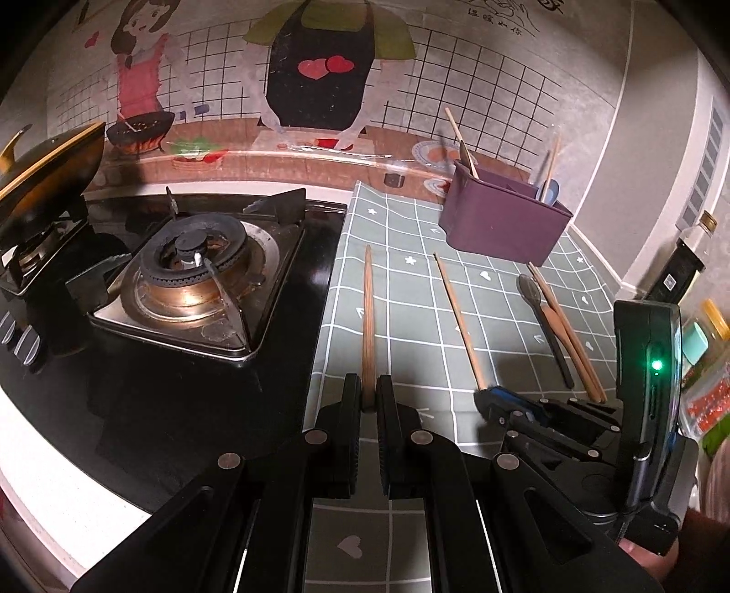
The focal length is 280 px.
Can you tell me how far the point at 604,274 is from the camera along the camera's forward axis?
359mm

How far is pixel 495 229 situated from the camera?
34.8 cm

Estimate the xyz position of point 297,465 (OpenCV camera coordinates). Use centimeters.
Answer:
(-1.7, 4.3, 6.1)

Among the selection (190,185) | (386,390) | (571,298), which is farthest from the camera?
(190,185)

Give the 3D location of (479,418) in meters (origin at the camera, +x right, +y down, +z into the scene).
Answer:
(0.089, 0.093, 0.190)

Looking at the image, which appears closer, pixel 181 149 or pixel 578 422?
pixel 578 422

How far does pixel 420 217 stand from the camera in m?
0.428

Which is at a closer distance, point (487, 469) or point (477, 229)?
point (487, 469)

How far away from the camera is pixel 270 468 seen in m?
0.064

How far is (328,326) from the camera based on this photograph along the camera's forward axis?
0.760ft

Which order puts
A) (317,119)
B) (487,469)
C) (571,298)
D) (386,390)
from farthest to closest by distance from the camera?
(317,119) → (571,298) → (386,390) → (487,469)

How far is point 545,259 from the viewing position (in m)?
0.415

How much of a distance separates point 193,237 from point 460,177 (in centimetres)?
32.9

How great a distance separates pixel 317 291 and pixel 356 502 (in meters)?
0.185

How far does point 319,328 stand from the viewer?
0.230m

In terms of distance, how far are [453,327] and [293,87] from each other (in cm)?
42.6

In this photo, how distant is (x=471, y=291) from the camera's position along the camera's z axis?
0.308 m

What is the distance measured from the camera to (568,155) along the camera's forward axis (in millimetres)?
378

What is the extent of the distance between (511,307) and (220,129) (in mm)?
539

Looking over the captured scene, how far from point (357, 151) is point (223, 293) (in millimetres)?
357

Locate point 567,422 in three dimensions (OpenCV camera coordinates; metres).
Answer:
(0.140, 0.085, 0.142)

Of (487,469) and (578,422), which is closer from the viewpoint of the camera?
(487,469)

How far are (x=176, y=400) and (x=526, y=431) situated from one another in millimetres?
230
